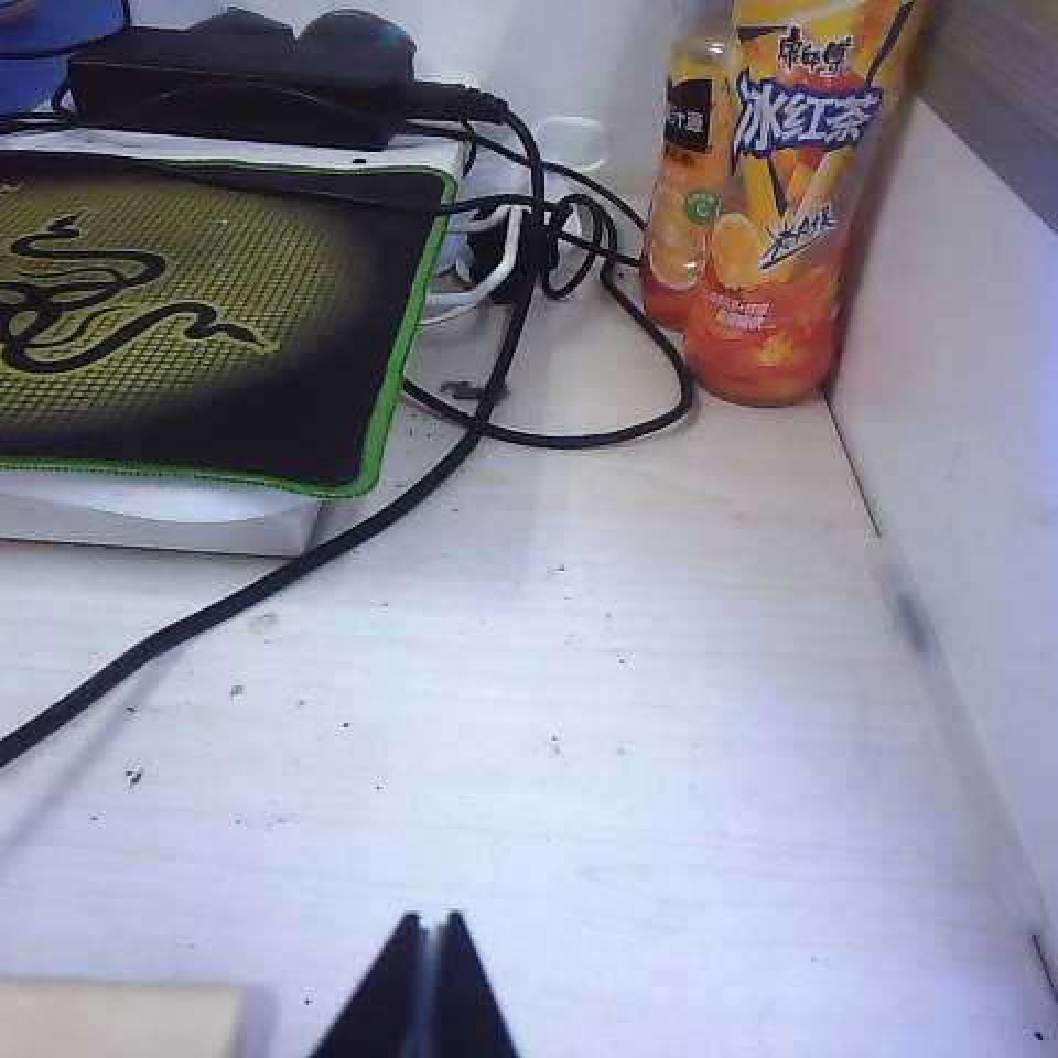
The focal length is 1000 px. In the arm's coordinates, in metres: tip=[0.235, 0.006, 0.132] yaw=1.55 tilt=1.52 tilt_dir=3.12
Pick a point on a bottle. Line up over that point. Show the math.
Bottle: pixel (699, 100)
Spot straight below the gripper: below the image
Error right in the image ≈ 0.074 m
Error up in the image ≈ 0.392 m
Image right, in the arm's axes = (cos(yaw), sin(yaw)) = (cos(1.55), sin(1.55)) = (0.021, 1.000)
Image up, in the arm's axes = (-sin(yaw), cos(yaw)) = (-1.000, 0.021)
Move = error right · image right + error up · image up = 0.074 · (0.021, 1.000) + 0.392 · (-1.000, 0.021) = (-0.390, 0.082) m
Target = tip + move = (0.235, 0.006) + (-0.390, 0.082) = (-0.155, 0.088) m
Distance to move = √((-0.390)² + 0.082²) = 0.399 m
Already lined up (within 0.02 m)? 0.399 ≥ 0.02, so no
